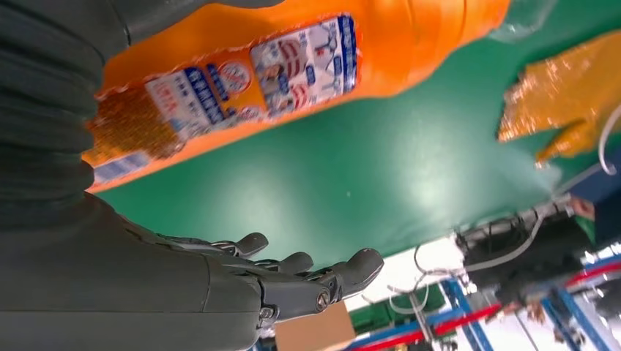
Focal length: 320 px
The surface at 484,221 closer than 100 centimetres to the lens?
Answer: yes
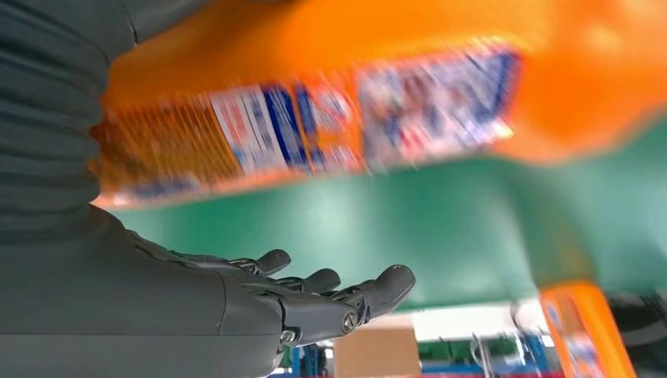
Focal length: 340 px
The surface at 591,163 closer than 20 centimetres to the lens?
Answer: no
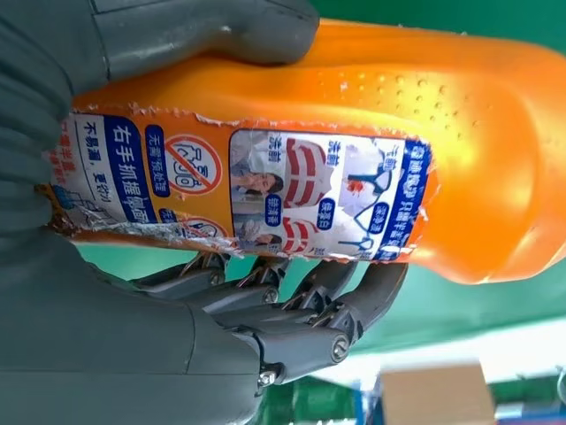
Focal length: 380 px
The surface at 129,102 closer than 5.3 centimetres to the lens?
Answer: no
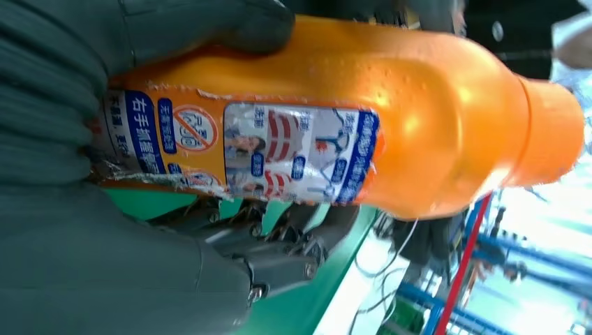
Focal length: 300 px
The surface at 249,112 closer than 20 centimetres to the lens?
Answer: yes
